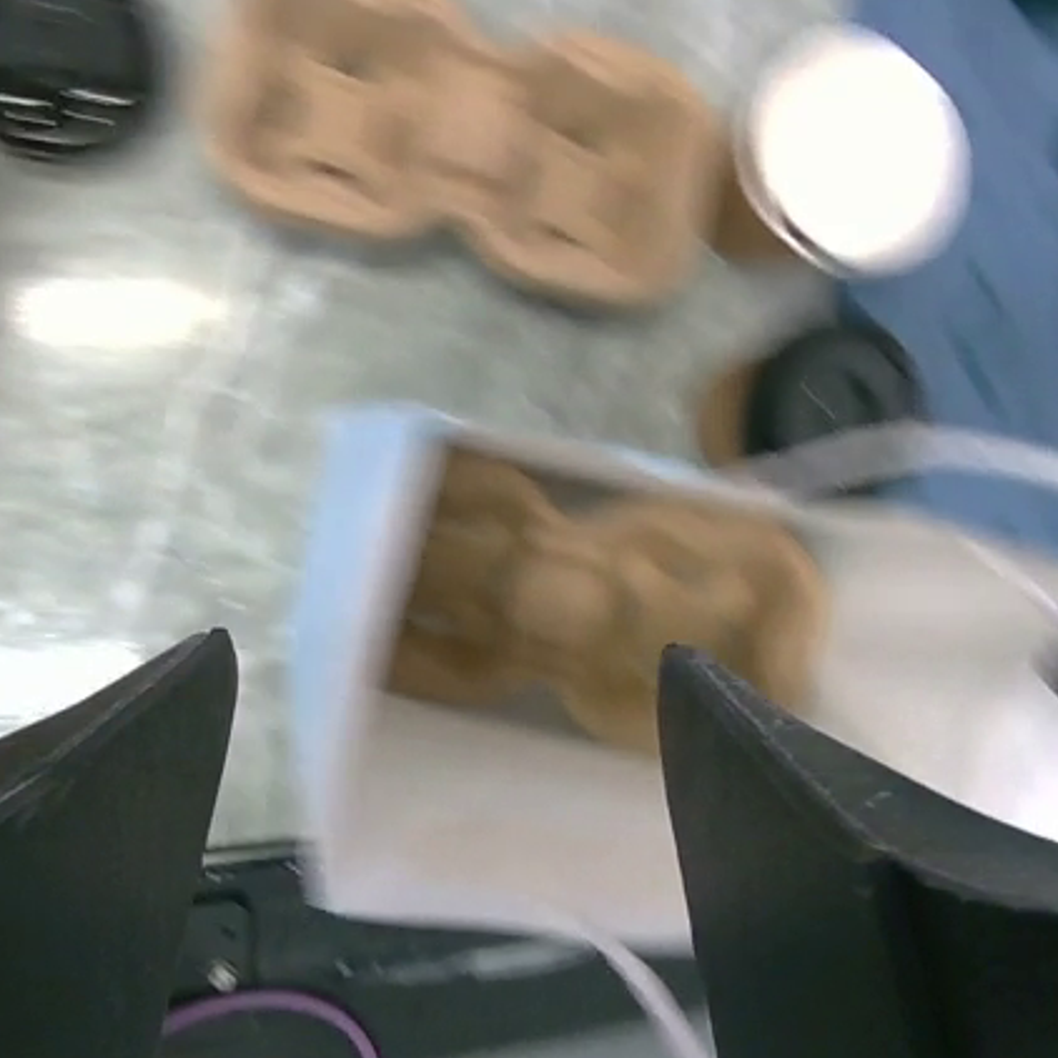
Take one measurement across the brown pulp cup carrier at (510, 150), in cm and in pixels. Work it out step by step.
Physical size ≈ 21.7 cm
Endpoints: (211, 51), (709, 217)
Apparent size = √((709 - 211)² + (217 - 51)²) = 525 px
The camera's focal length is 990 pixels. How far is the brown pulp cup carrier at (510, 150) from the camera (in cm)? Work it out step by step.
Distance = focal length · physical size / apparent size = 990 · 21.7 / 525 = 40.9 cm
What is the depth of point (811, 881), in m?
0.080
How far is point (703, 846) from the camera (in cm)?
11.9
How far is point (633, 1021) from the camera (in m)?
0.534
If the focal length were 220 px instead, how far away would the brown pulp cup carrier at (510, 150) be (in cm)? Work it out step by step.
Distance = focal length · physical size / apparent size = 220 · 21.7 / 525 = 9.1 cm
